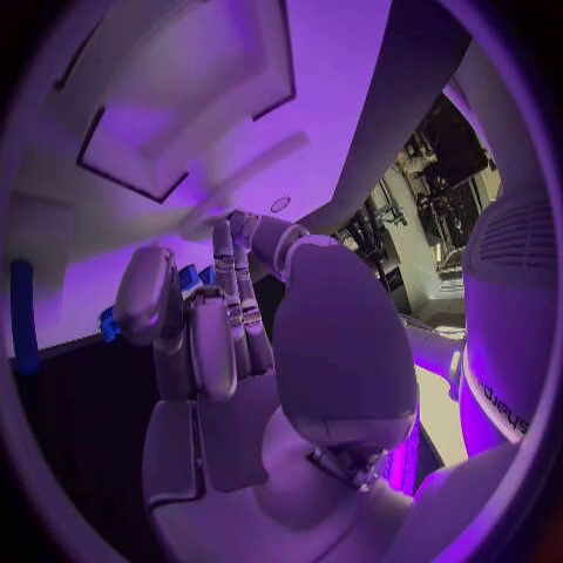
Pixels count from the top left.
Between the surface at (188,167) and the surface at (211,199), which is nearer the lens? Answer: surface at (188,167)
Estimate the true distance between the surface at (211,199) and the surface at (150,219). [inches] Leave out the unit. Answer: 1.7
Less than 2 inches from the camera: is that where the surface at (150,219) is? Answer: No.
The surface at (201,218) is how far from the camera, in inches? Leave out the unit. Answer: 4.1
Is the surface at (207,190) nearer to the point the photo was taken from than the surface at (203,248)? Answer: Yes.
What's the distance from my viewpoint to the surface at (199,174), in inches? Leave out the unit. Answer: 3.0
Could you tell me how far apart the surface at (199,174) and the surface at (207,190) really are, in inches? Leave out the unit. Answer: 0.6
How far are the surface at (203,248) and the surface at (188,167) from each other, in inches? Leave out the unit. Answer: 4.3
